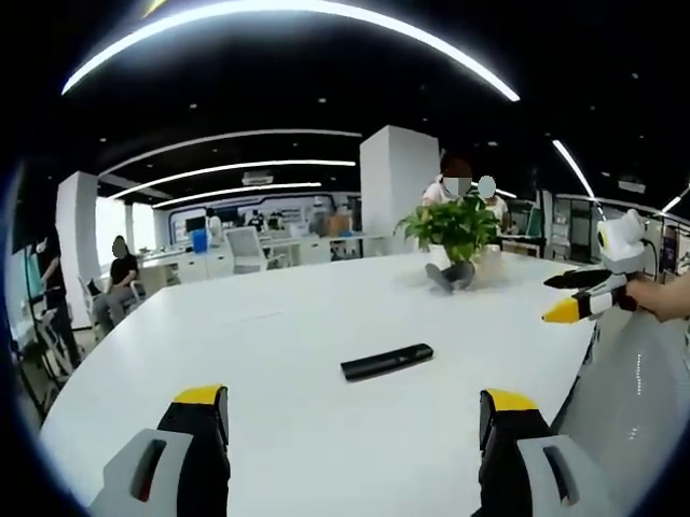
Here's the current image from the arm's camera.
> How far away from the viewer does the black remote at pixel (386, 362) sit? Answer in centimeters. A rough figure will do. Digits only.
33
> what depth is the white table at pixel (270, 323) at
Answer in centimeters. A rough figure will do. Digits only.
50
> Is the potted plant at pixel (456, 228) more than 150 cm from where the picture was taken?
no
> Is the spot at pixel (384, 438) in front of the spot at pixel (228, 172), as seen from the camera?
yes
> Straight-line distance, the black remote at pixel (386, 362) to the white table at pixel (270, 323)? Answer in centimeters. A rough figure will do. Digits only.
31
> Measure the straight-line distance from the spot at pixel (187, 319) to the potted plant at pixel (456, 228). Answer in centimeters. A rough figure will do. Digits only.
87
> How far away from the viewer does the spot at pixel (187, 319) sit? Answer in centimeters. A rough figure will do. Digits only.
51
